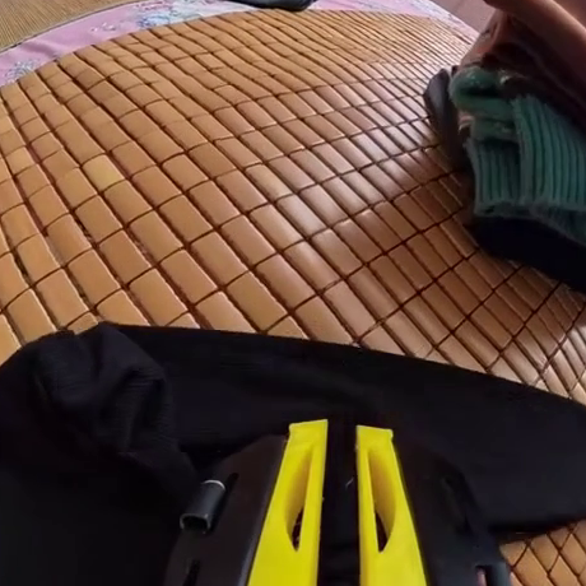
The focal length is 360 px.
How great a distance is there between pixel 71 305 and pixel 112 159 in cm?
13.0

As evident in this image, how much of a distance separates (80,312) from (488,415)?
0.284 metres

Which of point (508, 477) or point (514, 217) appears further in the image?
point (514, 217)

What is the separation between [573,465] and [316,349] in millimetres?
236

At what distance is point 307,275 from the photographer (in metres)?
0.253

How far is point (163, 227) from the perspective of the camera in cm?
24.9

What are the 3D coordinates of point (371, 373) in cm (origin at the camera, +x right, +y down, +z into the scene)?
(5.0, 5.0, 22.1)

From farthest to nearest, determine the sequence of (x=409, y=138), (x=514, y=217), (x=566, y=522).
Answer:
1. (x=409, y=138)
2. (x=514, y=217)
3. (x=566, y=522)

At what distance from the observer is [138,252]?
236 mm

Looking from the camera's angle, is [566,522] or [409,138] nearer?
[566,522]

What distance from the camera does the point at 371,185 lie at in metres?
0.316

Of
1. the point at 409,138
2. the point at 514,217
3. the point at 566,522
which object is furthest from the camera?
the point at 409,138

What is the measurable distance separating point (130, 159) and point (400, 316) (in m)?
0.243

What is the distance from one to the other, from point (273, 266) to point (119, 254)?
10.3 cm

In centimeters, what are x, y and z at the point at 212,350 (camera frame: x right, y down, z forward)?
(-4.7, 3.2, 20.7)

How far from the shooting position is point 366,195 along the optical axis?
308mm

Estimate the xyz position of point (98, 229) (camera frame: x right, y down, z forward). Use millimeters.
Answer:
(-133, -52, 239)

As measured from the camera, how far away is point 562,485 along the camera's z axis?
201 mm

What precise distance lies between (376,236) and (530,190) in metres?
0.127

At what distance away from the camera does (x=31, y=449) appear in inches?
5.95

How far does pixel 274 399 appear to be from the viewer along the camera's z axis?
0.201 meters

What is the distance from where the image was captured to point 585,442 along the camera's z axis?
0.726 feet

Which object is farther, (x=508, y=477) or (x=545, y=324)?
(x=545, y=324)
